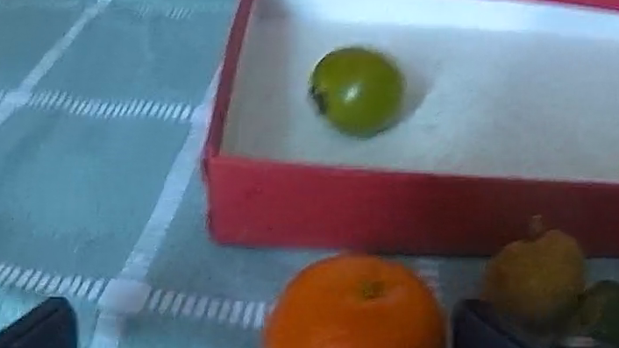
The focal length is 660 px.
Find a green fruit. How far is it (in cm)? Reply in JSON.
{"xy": [356, 90], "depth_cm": 23.6}
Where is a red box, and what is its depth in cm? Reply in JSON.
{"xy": [459, 220], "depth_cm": 18.8}
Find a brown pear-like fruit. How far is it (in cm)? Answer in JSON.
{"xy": [536, 277], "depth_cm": 16.4}
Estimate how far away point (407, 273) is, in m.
0.15
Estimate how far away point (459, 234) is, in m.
0.19
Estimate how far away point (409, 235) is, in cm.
19.4
